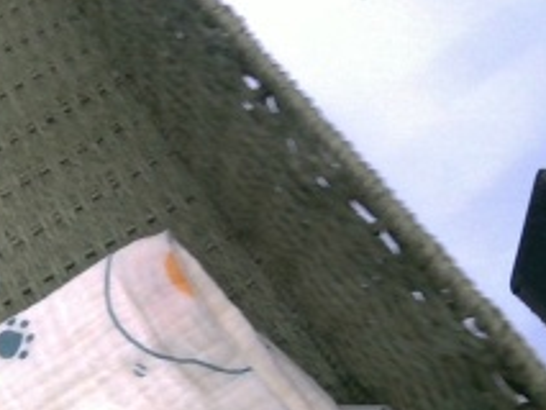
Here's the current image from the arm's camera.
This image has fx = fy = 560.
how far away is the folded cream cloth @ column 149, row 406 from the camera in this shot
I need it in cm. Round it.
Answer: 20cm
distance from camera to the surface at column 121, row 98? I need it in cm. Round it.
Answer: 28cm
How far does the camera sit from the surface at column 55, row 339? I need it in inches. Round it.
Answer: 8in
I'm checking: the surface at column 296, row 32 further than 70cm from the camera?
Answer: no
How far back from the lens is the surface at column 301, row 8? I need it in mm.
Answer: 324mm
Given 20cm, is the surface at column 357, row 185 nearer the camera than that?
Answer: yes
